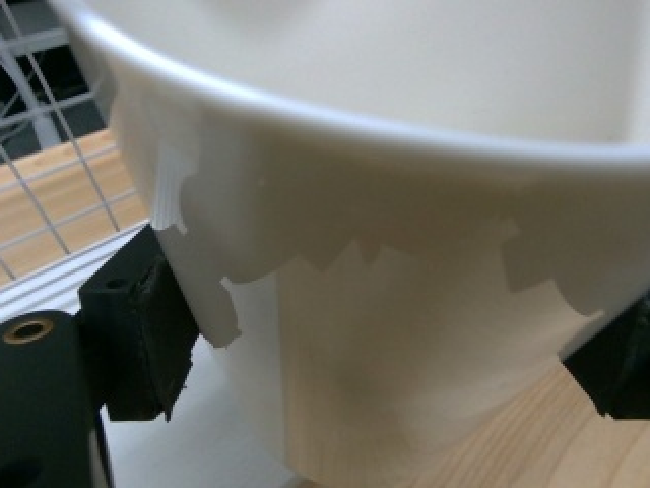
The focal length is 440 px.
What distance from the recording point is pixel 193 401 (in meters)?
0.161

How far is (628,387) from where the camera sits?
7.6 cm

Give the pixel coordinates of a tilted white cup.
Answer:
[395, 234]

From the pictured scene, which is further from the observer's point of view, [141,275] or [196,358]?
[196,358]

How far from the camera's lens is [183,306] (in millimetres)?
88

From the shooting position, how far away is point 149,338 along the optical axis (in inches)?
2.95

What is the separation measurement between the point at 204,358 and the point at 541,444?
0.430 feet

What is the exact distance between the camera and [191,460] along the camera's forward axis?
0.482ft

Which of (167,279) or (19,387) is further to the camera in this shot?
(167,279)

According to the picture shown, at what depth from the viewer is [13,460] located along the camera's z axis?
4.8 cm

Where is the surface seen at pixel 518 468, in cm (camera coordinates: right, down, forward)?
(6.9, 8.0, 15.5)

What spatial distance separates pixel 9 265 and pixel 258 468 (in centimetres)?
17.0

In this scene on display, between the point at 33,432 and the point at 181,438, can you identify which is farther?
the point at 181,438

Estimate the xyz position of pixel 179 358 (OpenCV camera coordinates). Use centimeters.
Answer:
(-2.8, 2.2, 8.6)

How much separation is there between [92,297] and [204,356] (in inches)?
4.20

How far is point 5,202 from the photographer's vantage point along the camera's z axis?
10.37 inches

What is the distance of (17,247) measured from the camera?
23.2 cm

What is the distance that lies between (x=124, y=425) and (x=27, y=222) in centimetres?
15.5
